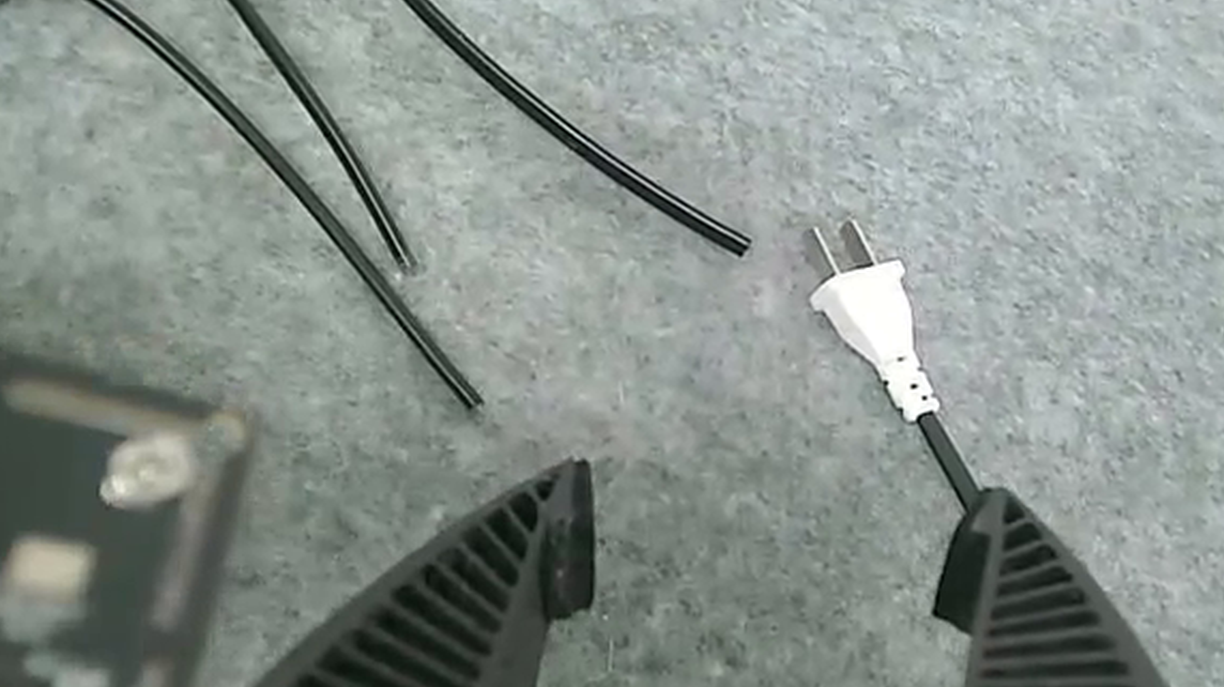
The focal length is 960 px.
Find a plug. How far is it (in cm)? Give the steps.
Location: (863, 296)
Endpoints: (847, 343), (906, 293)
Apparent size = √((906 − 847)² + (343 − 293)²) = 77 px
Actual size ≈ 1.9 cm
Distance = focal length × actual size ÷ apparent size = 960 × 1.9 ÷ 77 = 23.7 cm
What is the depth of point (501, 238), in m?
0.218
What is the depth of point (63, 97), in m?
0.196
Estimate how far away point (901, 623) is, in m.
0.207
